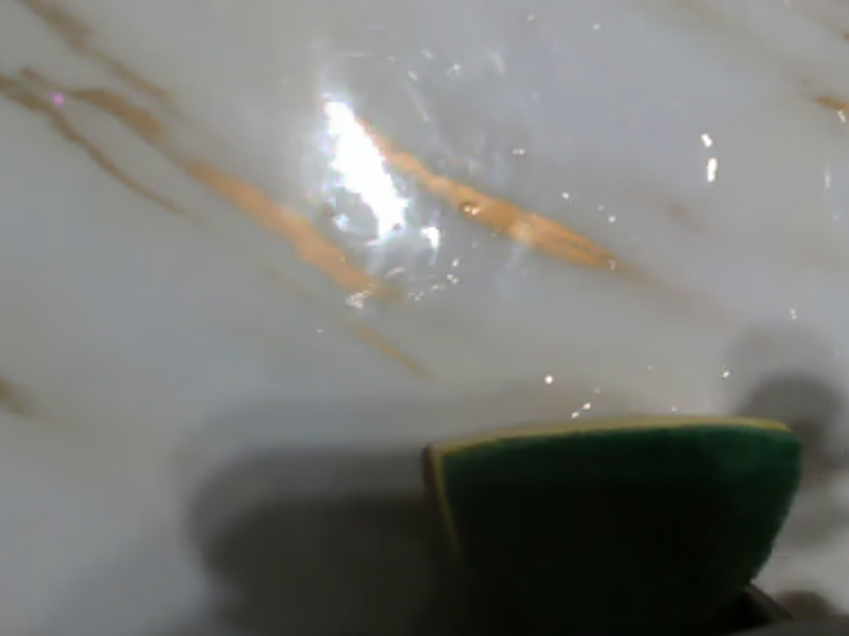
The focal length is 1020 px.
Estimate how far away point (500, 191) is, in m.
0.211
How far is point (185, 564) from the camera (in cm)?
20.9
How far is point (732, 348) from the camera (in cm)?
21.7
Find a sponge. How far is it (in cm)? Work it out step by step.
Location: (616, 514)
Edge pixels: (460, 557), (775, 536)
Size in the image = sqrt((775 - 460)**2 + (557 - 536)**2) = 316 px
Real size ~ 4.9 cm
Distance = focal length * real size / size in the image = 1020 * 4.9 / 316 = 15.8 cm
